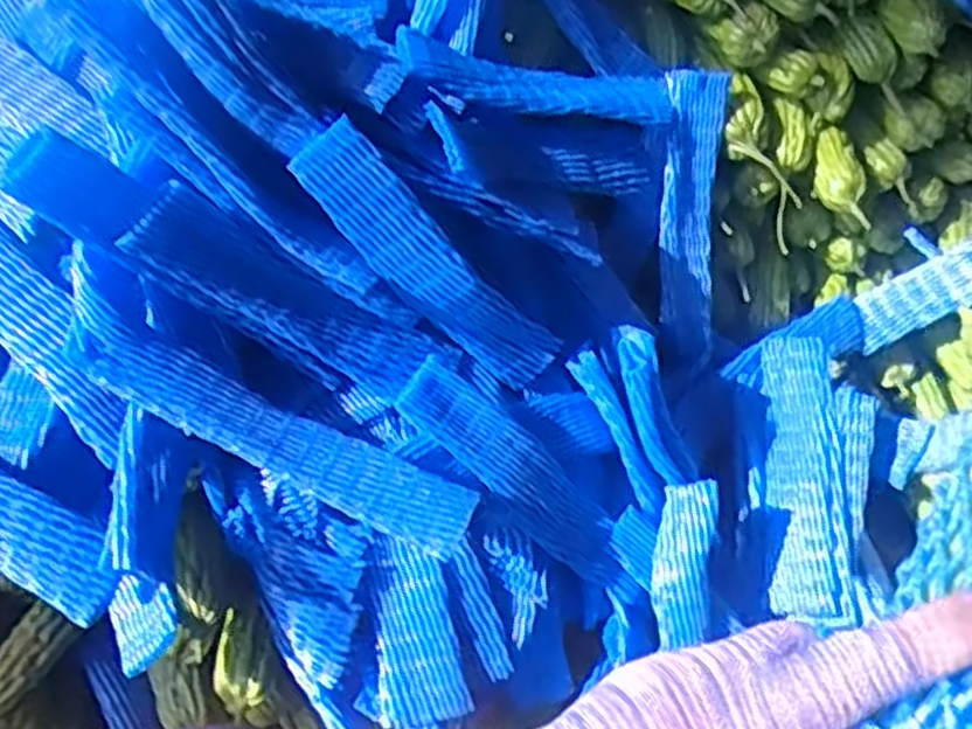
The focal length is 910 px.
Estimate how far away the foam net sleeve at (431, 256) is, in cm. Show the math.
Opposite edges: (310, 142), (536, 378)
Actual span: about 22.9 cm
Apparent span = sqrt((536 - 310)^2 + (378 - 142)^2) = 327 px
Distance = focal length * actual span / apparent span = 910 * 22.9 / 327 = 63.7 cm
